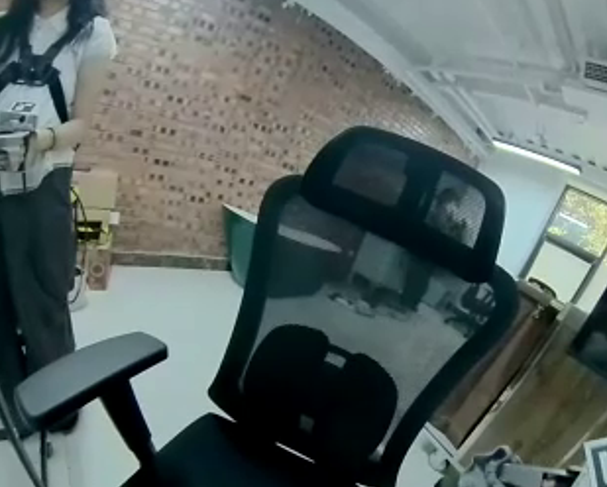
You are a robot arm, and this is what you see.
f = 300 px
Could you estimate how much farther the point at [543, 230] is from the camera than the chair near [334, 374]? (Unit: inches) A rough figure will do. Answer in a sentence.
=> Behind the chair near [334, 374], at a greater camera distance, sits the point at [543, 230], by 103 inches.
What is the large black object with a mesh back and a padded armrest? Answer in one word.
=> Chair
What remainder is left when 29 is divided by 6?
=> Dividing 29 by 6 leaves a remainder of 5.
Q: distance between the chair near [334, 374] and the point at [549, 299]? (Unit: inches) A rough figure will do. Answer in a sentence.
=> The segment joining the chair near [334, 374] and the point at [549, 299] has a length of 45 inches.
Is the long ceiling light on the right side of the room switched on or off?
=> The long ceiling light appears to be switched on.
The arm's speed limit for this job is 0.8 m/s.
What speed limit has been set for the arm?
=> 0.8 m/s
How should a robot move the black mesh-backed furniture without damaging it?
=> Push or pull it gently by its solid frame rather than pressing on the mesh.
